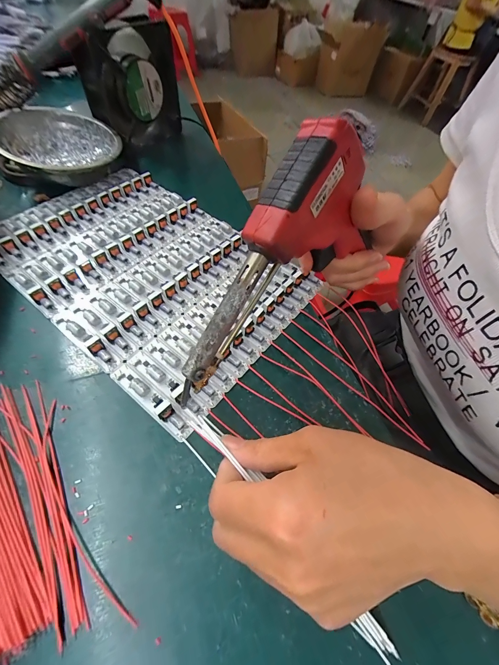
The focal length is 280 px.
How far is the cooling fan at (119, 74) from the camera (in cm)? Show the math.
Edges: (116, 26), (146, 146)
True span ≈ 16.0 cm
Apparent span = √((146 - 116)² + (146 - 26)²) = 124 px
Depth = focal length · true span / apparent span = 280 · 16.0 / 124 = 36.1 cm
